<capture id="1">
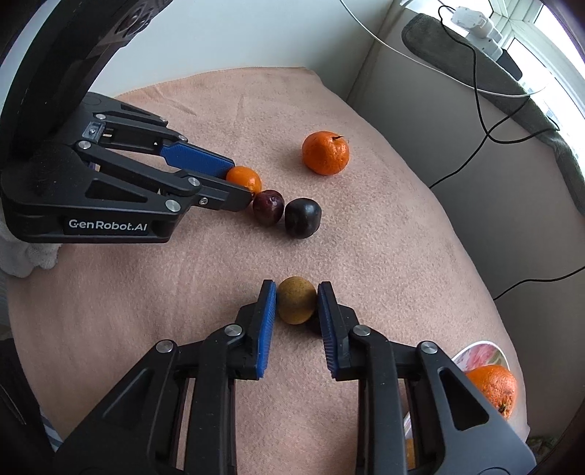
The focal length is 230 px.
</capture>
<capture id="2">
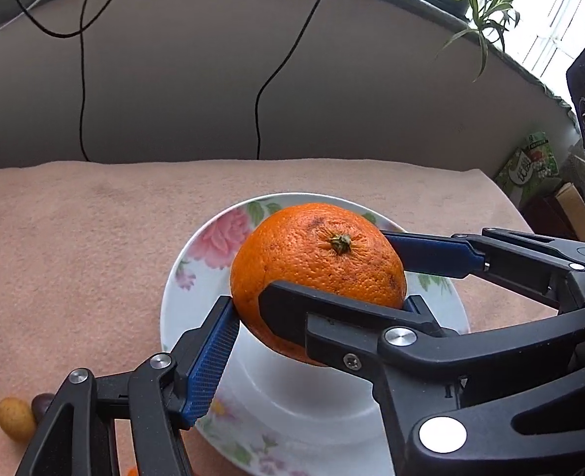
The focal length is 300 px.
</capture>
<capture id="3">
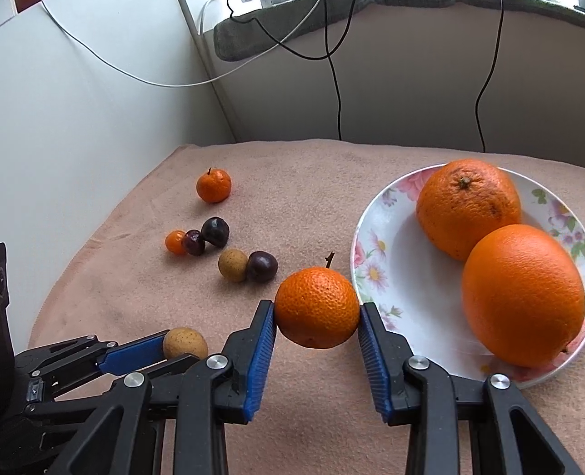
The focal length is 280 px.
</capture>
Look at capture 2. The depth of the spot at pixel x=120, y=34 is 23 cm.
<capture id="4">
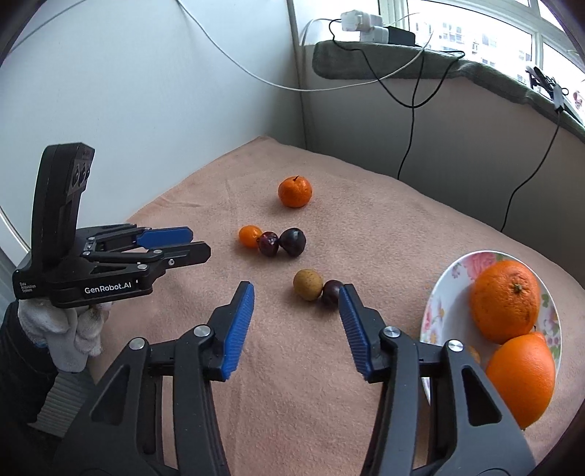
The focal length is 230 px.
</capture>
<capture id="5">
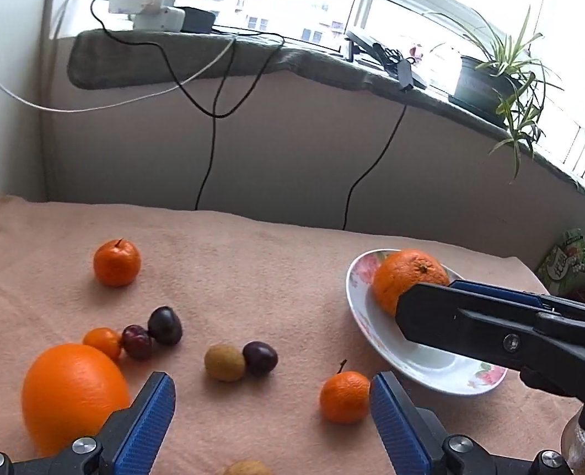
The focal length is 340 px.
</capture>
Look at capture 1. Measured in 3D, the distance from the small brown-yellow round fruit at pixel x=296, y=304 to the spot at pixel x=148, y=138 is 14 cm.
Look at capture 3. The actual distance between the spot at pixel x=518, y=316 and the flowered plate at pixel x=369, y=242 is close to 11 cm.
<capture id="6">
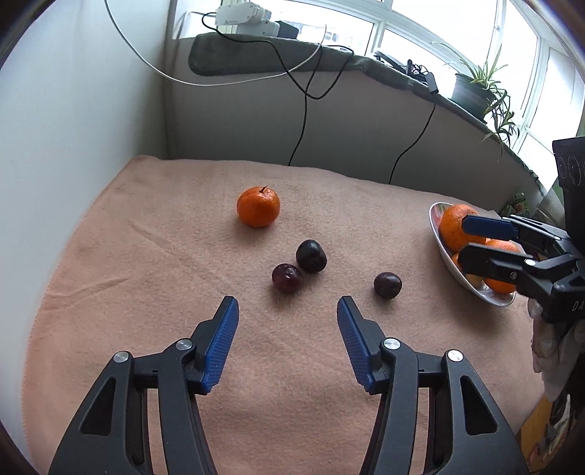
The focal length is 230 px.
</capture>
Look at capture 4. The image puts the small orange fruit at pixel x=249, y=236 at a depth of 23 cm.
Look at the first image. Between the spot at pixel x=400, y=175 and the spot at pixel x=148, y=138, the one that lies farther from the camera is the spot at pixel x=400, y=175.
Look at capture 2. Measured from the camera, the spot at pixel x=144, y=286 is 17 cm away.
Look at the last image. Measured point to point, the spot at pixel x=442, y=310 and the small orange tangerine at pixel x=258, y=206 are 21 cm apart.
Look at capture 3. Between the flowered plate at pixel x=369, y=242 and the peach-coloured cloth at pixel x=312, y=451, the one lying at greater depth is the flowered plate.
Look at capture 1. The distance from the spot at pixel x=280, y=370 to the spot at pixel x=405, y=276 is 12 cm.
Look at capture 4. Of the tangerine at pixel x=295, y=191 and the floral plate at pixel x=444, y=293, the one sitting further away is the tangerine.
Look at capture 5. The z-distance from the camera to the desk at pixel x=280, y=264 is 33 cm.
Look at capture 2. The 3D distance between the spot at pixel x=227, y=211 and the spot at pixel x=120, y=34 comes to 26 cm.
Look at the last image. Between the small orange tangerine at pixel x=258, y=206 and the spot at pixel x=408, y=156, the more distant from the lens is the spot at pixel x=408, y=156.
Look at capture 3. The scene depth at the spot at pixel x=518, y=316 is 8 cm.
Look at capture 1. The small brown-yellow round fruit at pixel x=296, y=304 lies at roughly 12 cm from the camera.
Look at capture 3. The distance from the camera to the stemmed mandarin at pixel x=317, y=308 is 10 cm.
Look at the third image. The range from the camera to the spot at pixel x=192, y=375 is 7 cm.
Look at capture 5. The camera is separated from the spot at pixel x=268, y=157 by 49 cm.
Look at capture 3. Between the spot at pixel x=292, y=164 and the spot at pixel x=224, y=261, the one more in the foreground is the spot at pixel x=224, y=261.
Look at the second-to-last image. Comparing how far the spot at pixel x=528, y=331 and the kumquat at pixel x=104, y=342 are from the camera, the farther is the kumquat at pixel x=104, y=342.
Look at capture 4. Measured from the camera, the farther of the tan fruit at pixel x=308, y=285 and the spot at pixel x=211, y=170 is the spot at pixel x=211, y=170.
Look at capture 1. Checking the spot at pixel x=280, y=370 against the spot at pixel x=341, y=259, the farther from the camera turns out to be the spot at pixel x=341, y=259.
